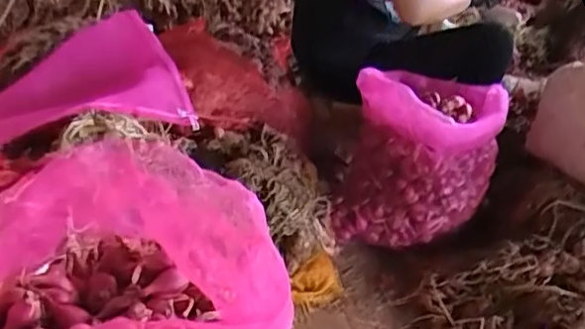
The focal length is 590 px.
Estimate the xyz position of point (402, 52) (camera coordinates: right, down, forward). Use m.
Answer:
(0.280, -0.287, 1.511)

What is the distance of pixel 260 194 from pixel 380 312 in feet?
1.115

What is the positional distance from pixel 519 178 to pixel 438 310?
1.977ft

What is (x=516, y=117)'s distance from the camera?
5.340ft

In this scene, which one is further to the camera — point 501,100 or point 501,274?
point 501,100

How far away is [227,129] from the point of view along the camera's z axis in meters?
1.463

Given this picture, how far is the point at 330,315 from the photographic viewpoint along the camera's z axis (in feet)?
3.749

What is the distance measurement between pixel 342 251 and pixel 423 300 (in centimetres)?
21.3

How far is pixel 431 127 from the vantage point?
1.233m

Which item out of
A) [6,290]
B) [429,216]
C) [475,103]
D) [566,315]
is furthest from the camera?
[475,103]

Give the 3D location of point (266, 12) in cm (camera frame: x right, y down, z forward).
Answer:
(-10.2, -58.8, 228.9)

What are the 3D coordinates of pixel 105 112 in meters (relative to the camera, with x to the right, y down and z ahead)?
(-0.360, -0.100, 1.142)

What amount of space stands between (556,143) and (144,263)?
112.6 cm

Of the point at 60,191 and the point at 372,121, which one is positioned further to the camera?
the point at 372,121

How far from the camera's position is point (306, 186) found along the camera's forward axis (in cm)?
135.8

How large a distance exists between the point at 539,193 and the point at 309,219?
51.0 centimetres

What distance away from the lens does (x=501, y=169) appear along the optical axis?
5.264ft

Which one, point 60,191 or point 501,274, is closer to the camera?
point 60,191

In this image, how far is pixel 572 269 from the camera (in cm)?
113.3

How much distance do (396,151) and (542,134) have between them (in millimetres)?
422

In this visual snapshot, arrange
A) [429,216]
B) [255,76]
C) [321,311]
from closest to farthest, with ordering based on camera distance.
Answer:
[321,311], [429,216], [255,76]

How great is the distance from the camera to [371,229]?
132.6cm

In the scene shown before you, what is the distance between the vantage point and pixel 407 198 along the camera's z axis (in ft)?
4.187
